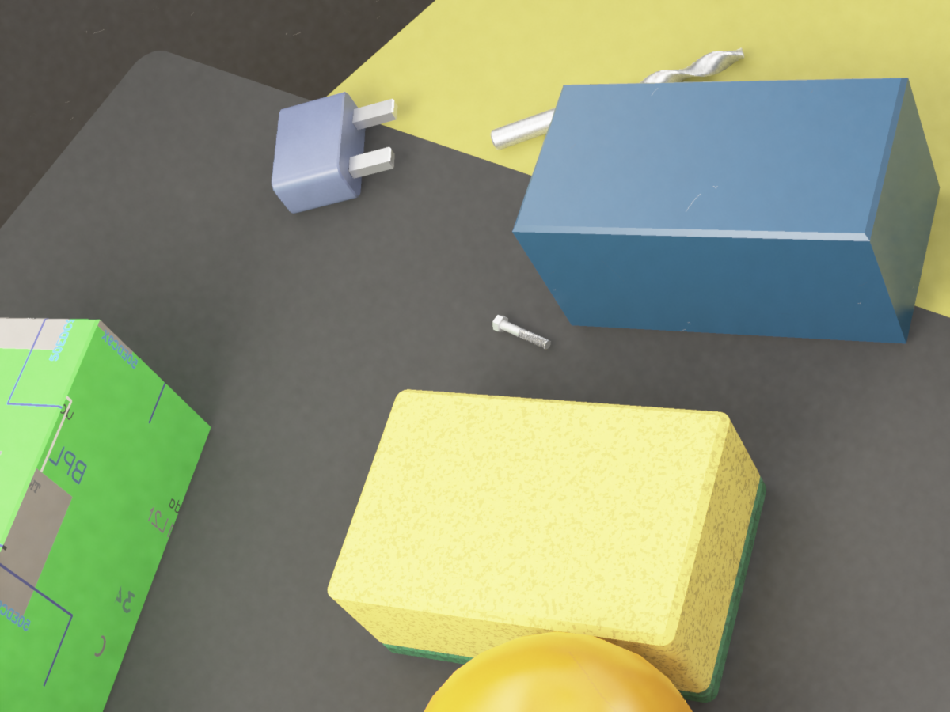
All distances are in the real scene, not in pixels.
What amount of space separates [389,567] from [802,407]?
12.3 centimetres

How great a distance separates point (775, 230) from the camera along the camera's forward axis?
1.430 feet

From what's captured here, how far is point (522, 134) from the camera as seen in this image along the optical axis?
55.7 cm

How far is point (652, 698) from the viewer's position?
1.244 feet

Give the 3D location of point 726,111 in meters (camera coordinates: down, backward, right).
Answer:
(-0.068, -0.464, 0.070)

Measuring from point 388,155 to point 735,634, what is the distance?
8.47 inches

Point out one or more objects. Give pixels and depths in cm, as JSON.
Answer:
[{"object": "bolt", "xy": [519, 331], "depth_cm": 51.5}, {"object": "charger", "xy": [327, 150], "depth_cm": 57.1}]

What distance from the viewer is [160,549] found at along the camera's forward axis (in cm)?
52.6

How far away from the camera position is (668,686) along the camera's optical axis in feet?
1.282

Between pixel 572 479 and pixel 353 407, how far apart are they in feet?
0.381

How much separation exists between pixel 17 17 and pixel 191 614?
14.94 inches

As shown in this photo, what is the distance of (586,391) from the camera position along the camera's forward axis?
49.7 centimetres

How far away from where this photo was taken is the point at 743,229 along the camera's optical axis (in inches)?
17.33

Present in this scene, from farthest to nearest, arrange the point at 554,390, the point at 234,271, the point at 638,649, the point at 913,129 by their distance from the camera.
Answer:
the point at 234,271 > the point at 554,390 > the point at 913,129 > the point at 638,649

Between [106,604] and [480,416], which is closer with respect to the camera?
[480,416]

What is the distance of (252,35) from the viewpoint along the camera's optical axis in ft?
2.820

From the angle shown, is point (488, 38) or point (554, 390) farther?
point (488, 38)

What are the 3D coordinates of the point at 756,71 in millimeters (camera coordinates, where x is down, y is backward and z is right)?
(-91, -539, 90)
